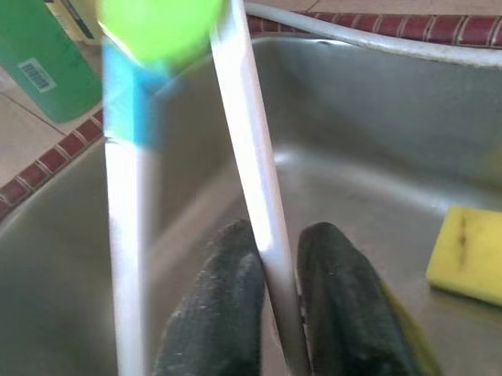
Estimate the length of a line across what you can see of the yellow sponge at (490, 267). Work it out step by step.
True span ≈ 6.7 cm
Edge pixels: (485, 302), (499, 212)
Span in pixels = √((499 - 485)² + (302 - 212)²) = 91 px
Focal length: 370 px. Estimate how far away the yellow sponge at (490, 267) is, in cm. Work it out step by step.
Depth = focal length · true span / span in pixels = 370 · 6.7 / 91 = 27.2 cm
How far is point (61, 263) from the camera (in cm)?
31.7
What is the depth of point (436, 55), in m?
0.215
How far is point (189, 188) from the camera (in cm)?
39.3
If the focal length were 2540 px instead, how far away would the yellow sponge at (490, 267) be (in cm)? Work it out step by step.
Depth = focal length · true span / span in pixels = 2540 · 6.7 / 91 = 187.0 cm
